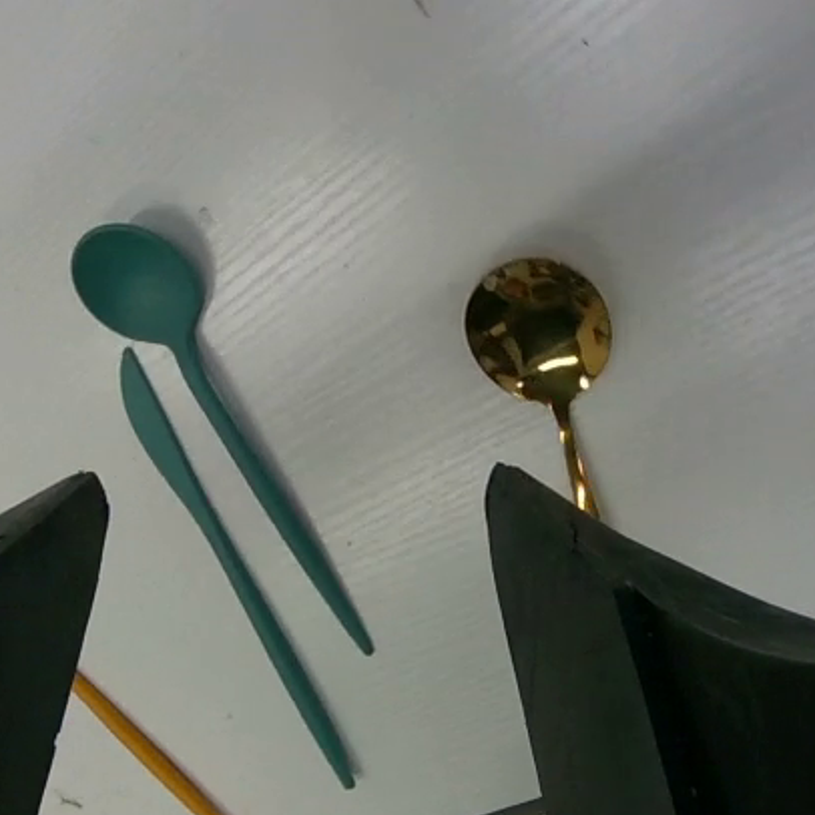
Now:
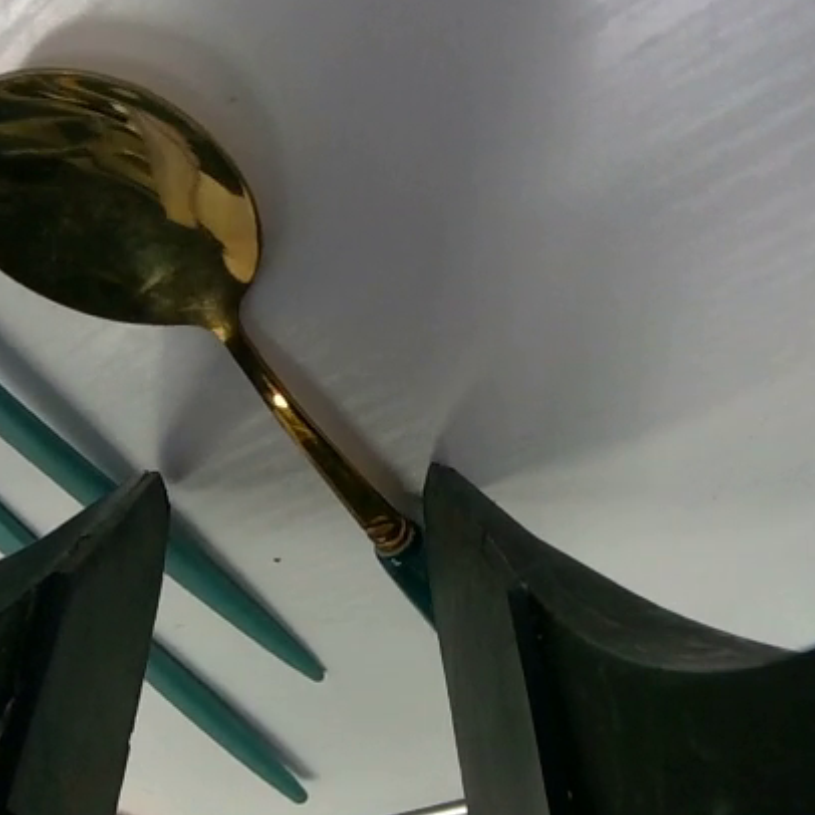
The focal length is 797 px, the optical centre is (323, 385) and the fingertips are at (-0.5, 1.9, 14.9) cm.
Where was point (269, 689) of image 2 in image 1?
[336, 659]
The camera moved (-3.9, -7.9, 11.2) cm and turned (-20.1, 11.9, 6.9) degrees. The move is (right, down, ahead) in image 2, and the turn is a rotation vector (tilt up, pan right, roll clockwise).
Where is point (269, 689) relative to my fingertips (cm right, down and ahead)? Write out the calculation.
In image 1: (336, 659)
Lens distortion: small
Corrected for the turn = (336, 659) rotated by (20.1, -11.9, -6.9) degrees = (186, 377)
Disparity in y = 377 − 689 = -312 px
Pixels from centre = 377 − 385 = -8 px
Depth = (focal length × move down − pixels from centre × move ahead) / disparity = (797 × (-7.9) − (-8) × 11.2) / (-312) = (-6296.3 − (-89.6)) / (-312) = -6206.7 / (-312) = 19.9 cm
Right of the camera = (x − centre x) × depth / focal length = (269 − 323) × 19.9 / 797 = -1.3 cm
Down from the camera = (y − centre y) × depth / focal length = (689 − 385) × 19.9 / 797 = 7.6 cm
Offset = (right, down, depth) − fingertips = (-1.3, 7.6, 19.9) − (-0.5, 1.9, 14.9) = (-0.8, 5.7, 5.0) cm
Would closing now pinch that exact spot? no
